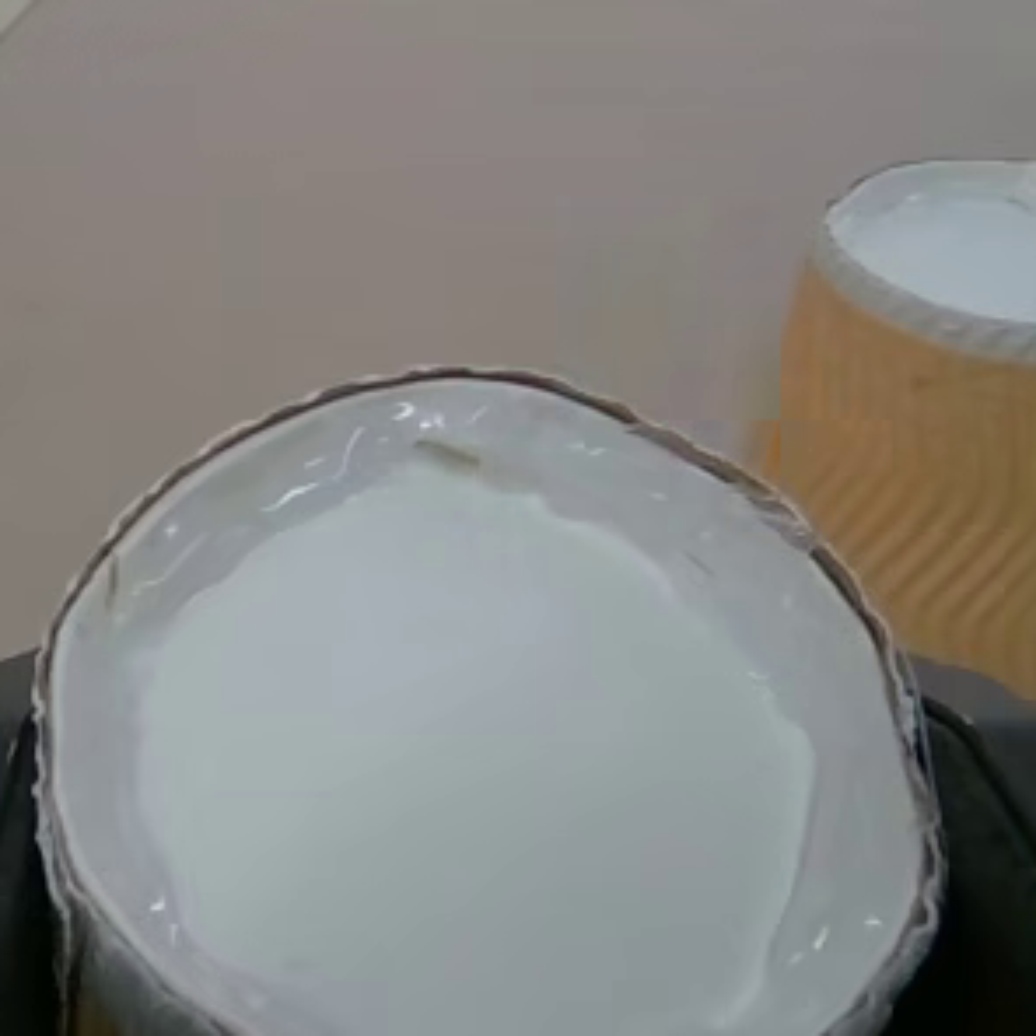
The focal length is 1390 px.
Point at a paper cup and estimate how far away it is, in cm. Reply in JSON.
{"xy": [484, 799], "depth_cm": 7.5}
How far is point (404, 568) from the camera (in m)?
0.083
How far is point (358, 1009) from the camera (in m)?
0.066
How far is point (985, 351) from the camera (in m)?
0.166
